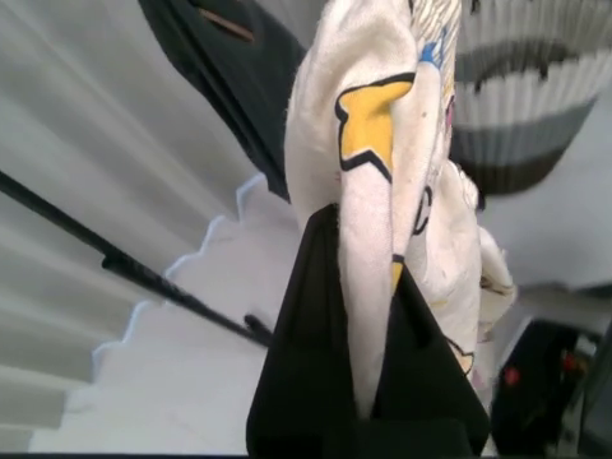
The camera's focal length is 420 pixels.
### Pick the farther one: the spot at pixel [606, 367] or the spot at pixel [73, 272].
The spot at pixel [73, 272] sits farther back.

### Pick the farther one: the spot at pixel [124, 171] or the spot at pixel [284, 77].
The spot at pixel [124, 171] sits farther back.

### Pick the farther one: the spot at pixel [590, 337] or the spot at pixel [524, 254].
The spot at pixel [524, 254] sits farther back.

